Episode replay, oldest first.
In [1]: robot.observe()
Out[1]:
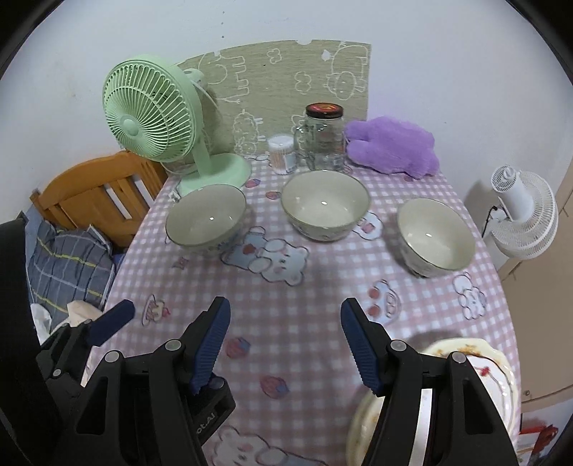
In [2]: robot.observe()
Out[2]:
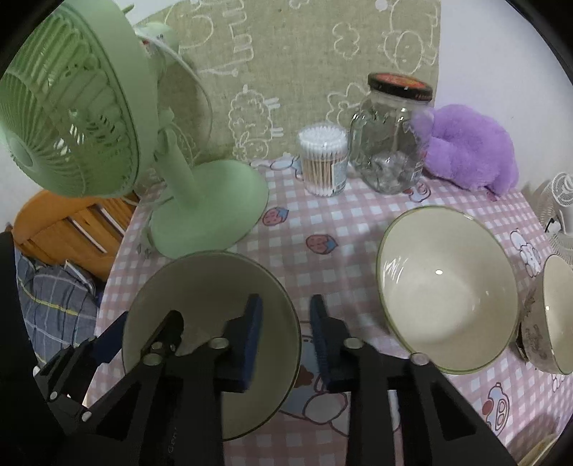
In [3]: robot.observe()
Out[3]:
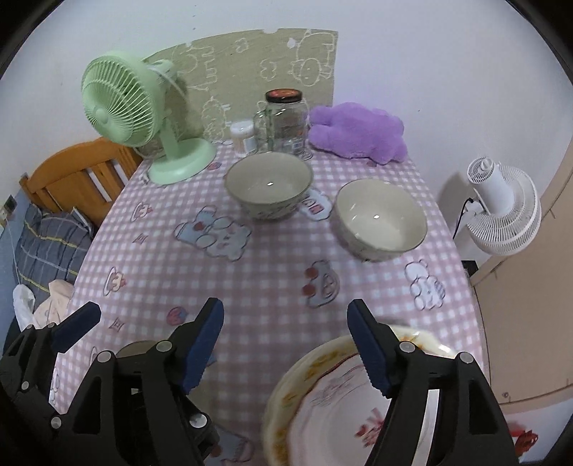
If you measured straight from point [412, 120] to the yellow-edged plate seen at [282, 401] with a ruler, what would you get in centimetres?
63.2 centimeters

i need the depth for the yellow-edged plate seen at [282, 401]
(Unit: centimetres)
16.4 centimeters

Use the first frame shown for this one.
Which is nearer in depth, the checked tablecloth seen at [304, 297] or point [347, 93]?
the checked tablecloth seen at [304, 297]

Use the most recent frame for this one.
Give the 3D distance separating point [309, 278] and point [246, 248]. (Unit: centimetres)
10.2 centimeters

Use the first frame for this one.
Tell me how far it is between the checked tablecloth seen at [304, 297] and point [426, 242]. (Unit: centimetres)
20.3 centimeters

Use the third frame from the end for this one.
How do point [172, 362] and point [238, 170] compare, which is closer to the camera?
point [172, 362]

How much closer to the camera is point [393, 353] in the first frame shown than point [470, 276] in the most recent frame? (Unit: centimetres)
94.5 centimeters

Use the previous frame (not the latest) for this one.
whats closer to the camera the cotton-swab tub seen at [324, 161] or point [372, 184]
the cotton-swab tub seen at [324, 161]

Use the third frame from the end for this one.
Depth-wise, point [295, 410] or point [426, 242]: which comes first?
point [295, 410]

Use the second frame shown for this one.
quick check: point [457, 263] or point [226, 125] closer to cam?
point [457, 263]

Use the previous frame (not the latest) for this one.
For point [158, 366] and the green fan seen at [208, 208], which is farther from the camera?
the green fan seen at [208, 208]

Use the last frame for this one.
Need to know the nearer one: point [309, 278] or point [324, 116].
point [309, 278]

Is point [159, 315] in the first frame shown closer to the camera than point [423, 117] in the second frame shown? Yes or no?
no

